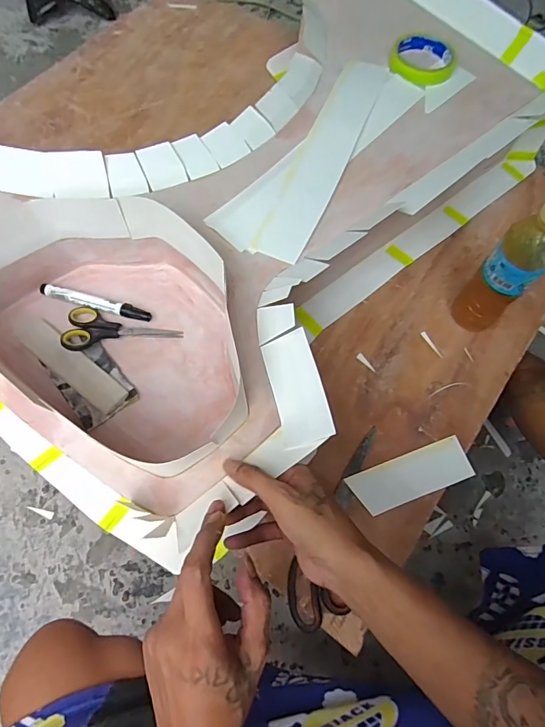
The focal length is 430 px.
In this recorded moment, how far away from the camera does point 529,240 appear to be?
1.490 feet

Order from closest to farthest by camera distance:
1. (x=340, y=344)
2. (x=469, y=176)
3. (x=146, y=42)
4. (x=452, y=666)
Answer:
(x=452, y=666)
(x=340, y=344)
(x=469, y=176)
(x=146, y=42)

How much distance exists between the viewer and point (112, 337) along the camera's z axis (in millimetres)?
530

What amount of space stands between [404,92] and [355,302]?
297mm

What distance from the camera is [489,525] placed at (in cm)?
74.5

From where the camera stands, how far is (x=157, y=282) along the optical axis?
1.869ft

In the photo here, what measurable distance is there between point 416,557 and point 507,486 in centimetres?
21.4

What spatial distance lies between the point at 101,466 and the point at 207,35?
86.1 centimetres

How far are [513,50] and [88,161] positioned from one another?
0.625m

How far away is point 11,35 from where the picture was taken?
1.213 metres

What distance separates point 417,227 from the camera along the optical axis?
0.673m

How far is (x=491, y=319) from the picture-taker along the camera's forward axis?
591mm

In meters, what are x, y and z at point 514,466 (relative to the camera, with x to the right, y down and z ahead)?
(0.440, 0.187, 0.786)

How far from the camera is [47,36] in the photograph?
123.0 cm

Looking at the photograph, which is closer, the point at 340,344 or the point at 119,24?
the point at 340,344

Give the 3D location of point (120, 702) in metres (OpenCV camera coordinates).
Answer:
(-0.140, 0.312, 0.398)

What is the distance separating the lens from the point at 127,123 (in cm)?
75.9

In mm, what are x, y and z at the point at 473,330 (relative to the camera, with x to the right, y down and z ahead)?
(284, -47, 610)

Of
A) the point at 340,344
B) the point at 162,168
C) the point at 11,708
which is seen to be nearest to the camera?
the point at 11,708

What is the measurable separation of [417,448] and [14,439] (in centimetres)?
50.4

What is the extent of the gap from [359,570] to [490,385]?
37.3 cm

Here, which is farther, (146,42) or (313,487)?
(146,42)

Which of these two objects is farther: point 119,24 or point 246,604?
point 119,24
